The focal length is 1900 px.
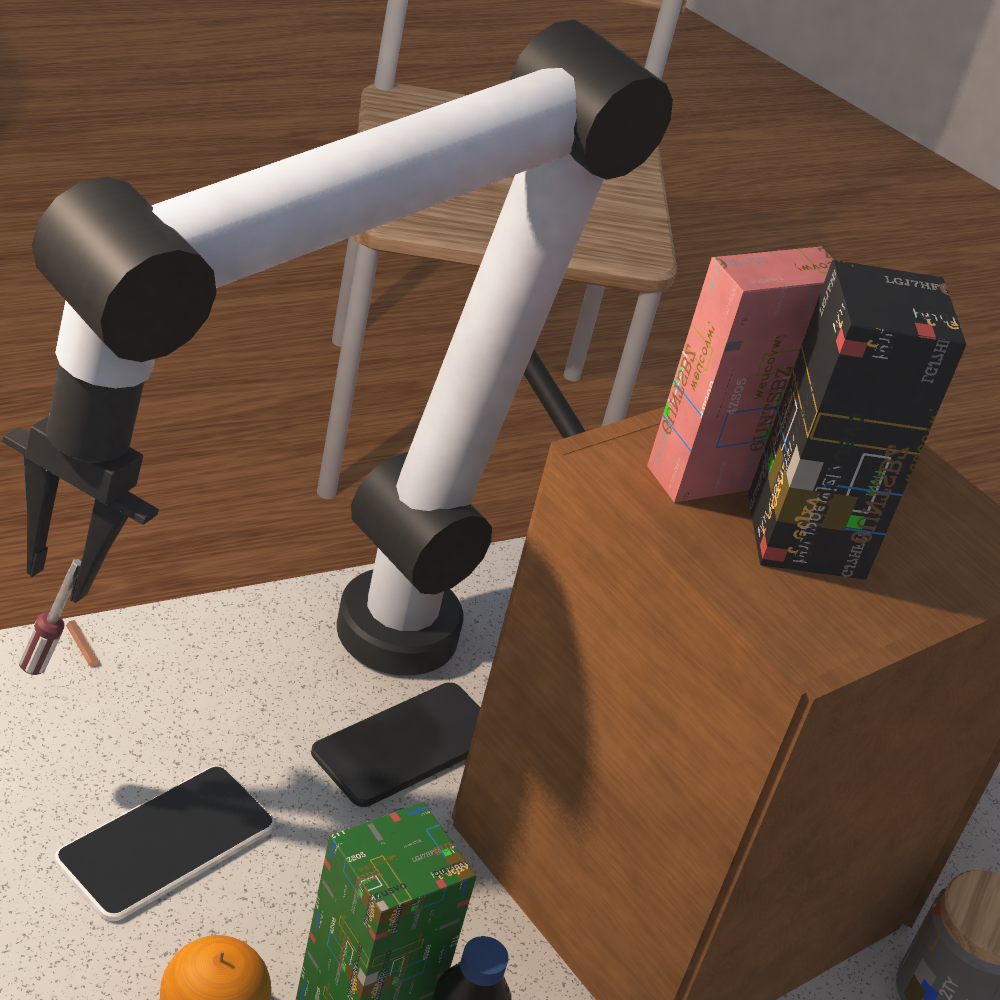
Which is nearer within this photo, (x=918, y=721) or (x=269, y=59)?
(x=918, y=721)

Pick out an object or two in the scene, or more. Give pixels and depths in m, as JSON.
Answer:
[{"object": "box", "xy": [853, 418], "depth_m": 1.142}, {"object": "screwdriver", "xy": [47, 629], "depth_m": 1.357}]

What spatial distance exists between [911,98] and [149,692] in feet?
9.297

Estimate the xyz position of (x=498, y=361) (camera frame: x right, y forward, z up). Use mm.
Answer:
(-1, 1466, 107)

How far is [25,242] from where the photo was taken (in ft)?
10.122

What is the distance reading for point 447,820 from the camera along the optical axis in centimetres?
151.4

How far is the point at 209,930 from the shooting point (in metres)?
1.391

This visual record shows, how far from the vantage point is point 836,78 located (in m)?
4.062

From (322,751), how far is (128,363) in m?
0.443

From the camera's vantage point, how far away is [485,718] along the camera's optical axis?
1.428 meters

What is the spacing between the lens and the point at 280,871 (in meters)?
1.444

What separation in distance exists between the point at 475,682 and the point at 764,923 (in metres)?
0.402

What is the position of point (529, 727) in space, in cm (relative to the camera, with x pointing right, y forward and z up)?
(2.2, 138.3, -16.6)

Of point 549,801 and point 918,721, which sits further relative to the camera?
point 549,801

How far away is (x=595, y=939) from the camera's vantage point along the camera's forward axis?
1.388 meters

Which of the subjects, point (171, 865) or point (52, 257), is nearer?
point (52, 257)

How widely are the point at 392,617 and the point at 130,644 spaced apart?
8.70 inches

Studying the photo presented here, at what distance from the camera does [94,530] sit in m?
1.298
